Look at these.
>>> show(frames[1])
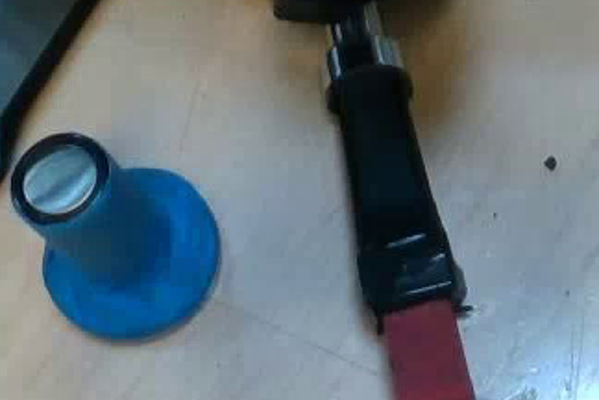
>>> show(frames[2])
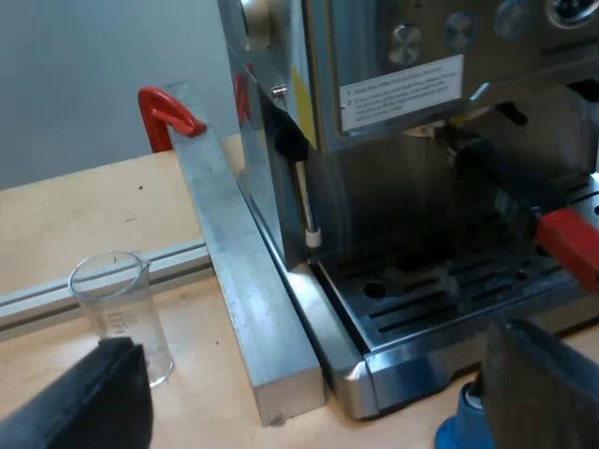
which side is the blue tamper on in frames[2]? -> Right
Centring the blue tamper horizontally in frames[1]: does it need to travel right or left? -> Right
